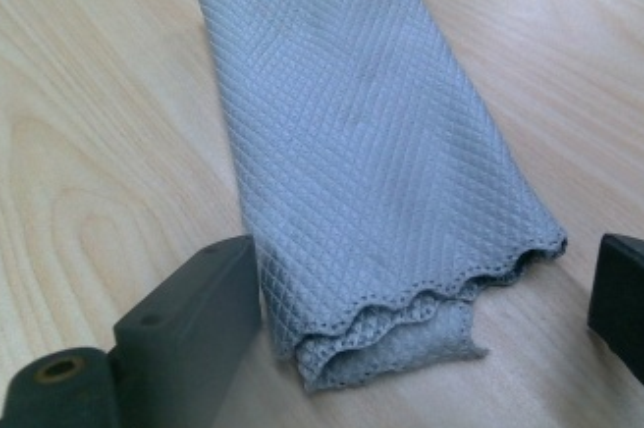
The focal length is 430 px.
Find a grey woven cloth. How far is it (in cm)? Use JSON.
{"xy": [399, 218], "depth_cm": 10.6}
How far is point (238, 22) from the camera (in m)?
0.138
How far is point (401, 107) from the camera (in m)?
0.123
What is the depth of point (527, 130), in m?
0.130
